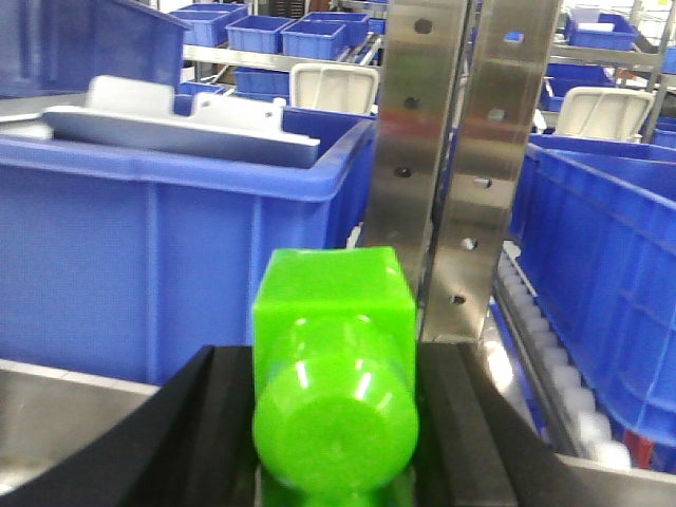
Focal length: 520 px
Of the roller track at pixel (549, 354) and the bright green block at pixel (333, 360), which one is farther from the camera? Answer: roller track
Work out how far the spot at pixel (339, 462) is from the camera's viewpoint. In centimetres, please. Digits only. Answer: 8.5
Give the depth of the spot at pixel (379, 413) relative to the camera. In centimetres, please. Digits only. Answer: 8.3
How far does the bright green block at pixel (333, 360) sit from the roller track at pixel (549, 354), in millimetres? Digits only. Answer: 467
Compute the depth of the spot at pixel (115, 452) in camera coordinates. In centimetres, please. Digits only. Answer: 7.5
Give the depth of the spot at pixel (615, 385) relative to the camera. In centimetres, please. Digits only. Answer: 40.0
